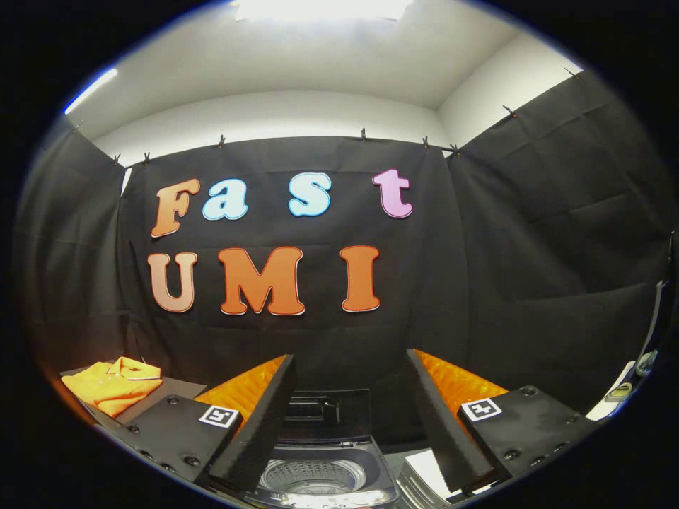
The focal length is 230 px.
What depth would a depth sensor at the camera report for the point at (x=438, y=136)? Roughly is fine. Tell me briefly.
1774 millimeters or so.

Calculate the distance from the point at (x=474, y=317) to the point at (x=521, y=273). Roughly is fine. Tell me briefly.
They're about 337 millimeters apart.

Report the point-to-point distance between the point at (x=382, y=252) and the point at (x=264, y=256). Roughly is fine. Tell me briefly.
roughly 497 millimeters

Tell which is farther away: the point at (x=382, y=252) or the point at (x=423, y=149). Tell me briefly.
That would be the point at (x=423, y=149).

